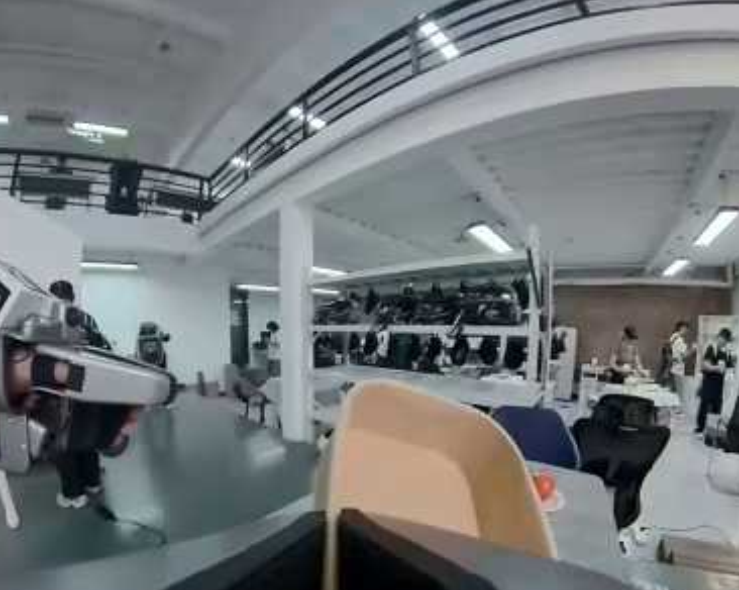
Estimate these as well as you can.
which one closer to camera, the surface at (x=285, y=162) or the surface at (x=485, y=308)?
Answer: the surface at (x=485, y=308)
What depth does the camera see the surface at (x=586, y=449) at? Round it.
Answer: roughly 1.3 m
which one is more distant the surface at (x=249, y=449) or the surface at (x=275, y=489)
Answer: the surface at (x=249, y=449)
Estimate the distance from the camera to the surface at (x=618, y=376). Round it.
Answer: roughly 3.5 m
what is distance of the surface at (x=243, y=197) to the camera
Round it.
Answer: roughly 3.4 m
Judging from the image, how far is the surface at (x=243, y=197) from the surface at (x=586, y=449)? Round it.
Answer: roughly 3.9 m
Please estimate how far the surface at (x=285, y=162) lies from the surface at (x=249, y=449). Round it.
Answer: roughly 2.8 m
